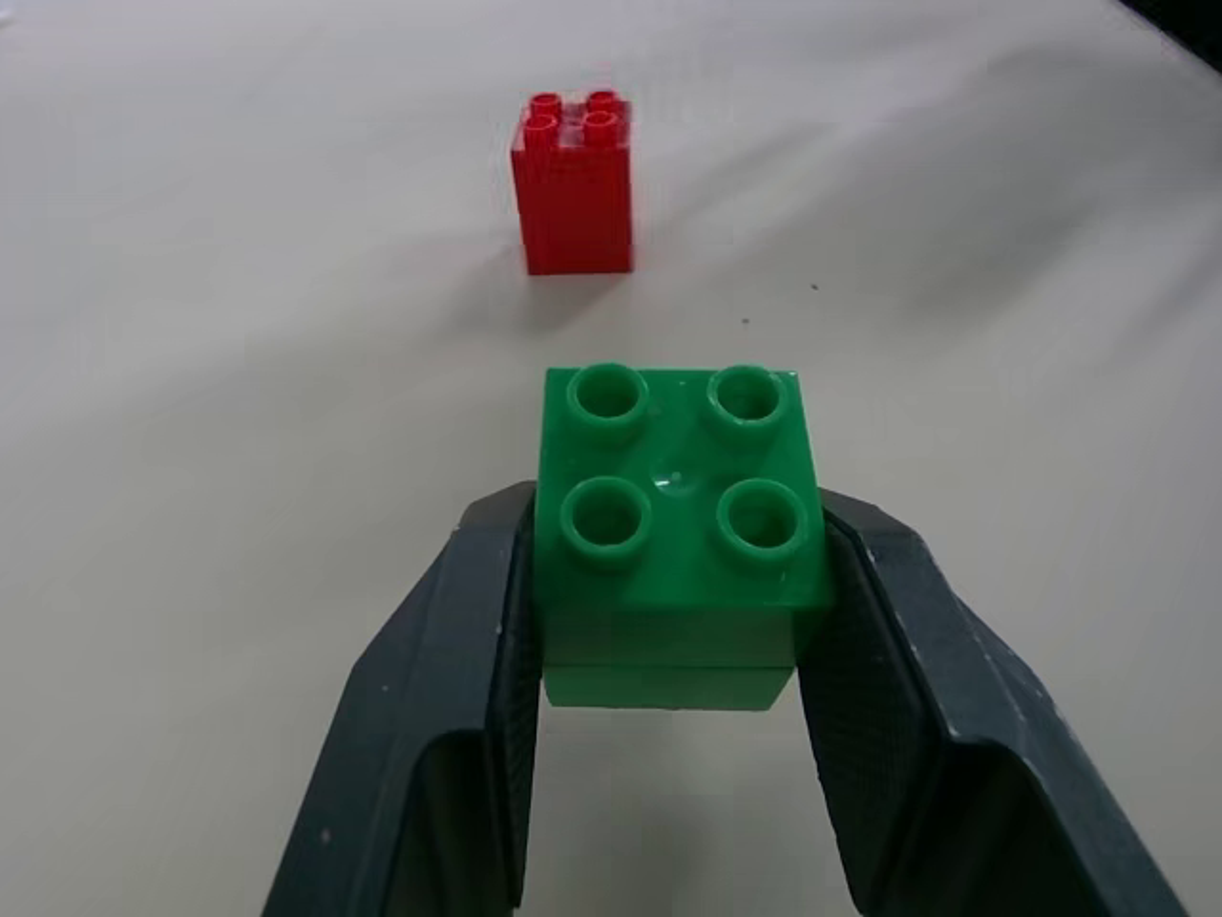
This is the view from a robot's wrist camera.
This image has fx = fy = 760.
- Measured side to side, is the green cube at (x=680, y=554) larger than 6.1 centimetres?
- No
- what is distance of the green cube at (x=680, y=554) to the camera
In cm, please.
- The camera's distance to the green cube at (x=680, y=554) comes out to 7.9 centimetres.
